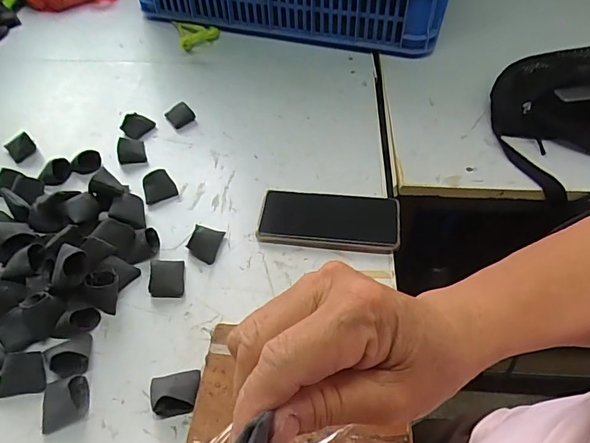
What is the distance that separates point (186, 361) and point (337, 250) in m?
0.200

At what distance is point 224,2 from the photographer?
32.07 inches

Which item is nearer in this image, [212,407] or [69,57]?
[212,407]

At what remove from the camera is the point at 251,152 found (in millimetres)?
626

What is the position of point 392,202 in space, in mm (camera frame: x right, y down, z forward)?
(118, -22, 540)

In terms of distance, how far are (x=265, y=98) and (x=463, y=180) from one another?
0.323 metres

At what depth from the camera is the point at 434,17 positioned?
0.735m

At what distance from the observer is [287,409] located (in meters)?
0.159

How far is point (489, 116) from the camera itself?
64.8 cm

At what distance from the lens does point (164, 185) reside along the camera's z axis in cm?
56.4

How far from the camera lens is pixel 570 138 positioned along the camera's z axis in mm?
624

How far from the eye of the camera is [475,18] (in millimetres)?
1082

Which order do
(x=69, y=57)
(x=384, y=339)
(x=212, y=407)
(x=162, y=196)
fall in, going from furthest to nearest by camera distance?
(x=69, y=57)
(x=162, y=196)
(x=212, y=407)
(x=384, y=339)

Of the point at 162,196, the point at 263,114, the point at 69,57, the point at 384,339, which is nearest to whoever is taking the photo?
the point at 384,339

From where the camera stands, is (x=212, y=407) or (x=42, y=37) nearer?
(x=212, y=407)

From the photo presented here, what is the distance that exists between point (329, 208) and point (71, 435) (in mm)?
353

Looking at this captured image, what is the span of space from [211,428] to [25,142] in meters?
0.484

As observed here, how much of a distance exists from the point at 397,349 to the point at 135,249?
15.24 inches

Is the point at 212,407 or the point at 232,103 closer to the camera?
the point at 212,407

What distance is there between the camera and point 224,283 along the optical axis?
0.480 meters

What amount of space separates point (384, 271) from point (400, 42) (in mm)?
458

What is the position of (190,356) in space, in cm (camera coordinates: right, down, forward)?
(-9.9, 12.8, 42.4)

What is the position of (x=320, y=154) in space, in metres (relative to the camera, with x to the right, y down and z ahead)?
(0.035, -0.093, 0.621)
